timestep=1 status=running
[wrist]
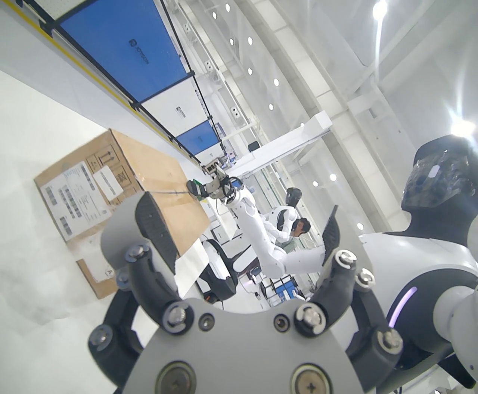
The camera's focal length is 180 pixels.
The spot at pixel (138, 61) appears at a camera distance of 2.24m.
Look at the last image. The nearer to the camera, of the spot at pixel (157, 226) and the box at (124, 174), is the spot at pixel (157, 226).
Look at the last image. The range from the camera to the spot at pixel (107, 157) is 0.27m.
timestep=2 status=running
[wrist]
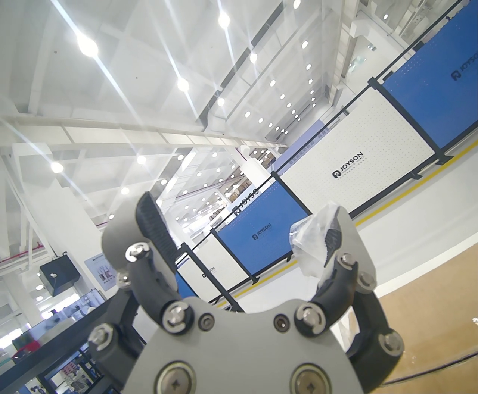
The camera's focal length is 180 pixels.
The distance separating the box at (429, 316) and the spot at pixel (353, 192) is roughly 2.34m.
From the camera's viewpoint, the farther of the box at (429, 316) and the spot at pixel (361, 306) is the box at (429, 316).
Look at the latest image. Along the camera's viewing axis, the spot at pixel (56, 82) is 3.28m out.
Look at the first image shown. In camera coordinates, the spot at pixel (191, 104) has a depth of 3.41m.
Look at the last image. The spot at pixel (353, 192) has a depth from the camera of 2.19m.
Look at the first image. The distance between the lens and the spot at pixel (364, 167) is 4.67m.
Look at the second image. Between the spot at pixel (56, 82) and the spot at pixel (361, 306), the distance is 5.57m.
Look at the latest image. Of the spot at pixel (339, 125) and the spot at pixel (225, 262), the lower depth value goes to the spot at pixel (339, 125).
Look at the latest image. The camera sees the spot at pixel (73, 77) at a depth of 3.40m.
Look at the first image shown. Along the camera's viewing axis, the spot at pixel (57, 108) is 0.40m out.
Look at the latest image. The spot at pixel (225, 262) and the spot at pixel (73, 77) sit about 4.88m from each other.
